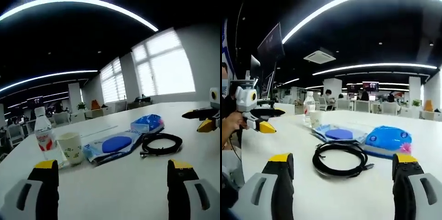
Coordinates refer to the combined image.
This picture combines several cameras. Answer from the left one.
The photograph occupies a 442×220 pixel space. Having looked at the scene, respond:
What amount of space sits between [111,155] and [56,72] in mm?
4387

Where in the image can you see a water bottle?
[43,133]

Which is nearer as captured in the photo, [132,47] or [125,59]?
[132,47]

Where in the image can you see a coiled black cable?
[162,143]

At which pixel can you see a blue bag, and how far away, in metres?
(148, 123), 0.353 metres

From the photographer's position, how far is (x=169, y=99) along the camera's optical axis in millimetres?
2088

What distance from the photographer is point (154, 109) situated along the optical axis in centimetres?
99.8

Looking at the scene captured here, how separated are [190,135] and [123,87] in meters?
3.491

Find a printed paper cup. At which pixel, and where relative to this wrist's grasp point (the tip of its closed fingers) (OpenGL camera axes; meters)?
[71, 147], offset (-0.109, -0.043, -0.114)

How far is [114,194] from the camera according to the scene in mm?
121

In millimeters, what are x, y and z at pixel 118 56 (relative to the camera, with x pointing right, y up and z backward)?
(330, 2151, -3465)

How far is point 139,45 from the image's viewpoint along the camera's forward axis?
8.464ft

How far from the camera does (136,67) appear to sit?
2895 millimetres

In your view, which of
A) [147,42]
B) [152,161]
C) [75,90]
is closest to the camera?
[152,161]

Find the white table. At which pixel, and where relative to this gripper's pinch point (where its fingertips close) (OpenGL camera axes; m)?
[121,192], offset (0.014, -0.087, -0.004)

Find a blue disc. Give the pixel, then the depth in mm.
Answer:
(112, 145), 299 mm

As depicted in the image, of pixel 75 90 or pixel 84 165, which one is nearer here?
pixel 84 165

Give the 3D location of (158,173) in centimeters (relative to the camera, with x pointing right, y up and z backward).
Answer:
(9.8, -12.9, -15.0)

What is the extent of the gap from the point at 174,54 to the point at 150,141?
8.348 ft

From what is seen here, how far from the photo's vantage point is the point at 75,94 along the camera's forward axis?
16.587 ft

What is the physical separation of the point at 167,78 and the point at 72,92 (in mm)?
4557

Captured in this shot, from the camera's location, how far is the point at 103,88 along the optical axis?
4.820 metres

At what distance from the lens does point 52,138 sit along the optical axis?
8.60 inches
